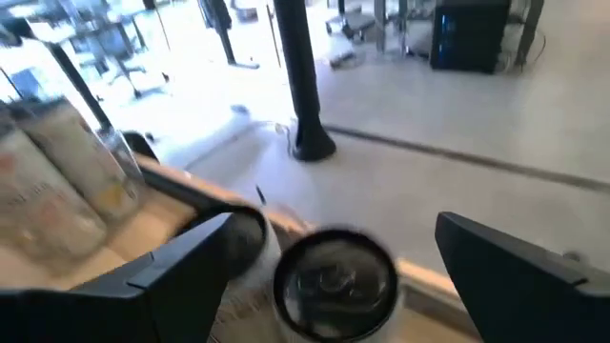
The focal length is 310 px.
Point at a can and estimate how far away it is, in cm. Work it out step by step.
Location: (51, 122)
Edges: (61, 171), (98, 139)
Size in the image = √((98 - 61)² + (171 - 139)²) = 49 px
Actual size ≈ 5.2 cm
Distance = focal length × actual size / size in the image = 310 × 5.2 / 49 = 32.9 cm
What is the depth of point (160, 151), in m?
2.147
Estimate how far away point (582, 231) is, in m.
1.253
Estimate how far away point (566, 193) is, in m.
1.405
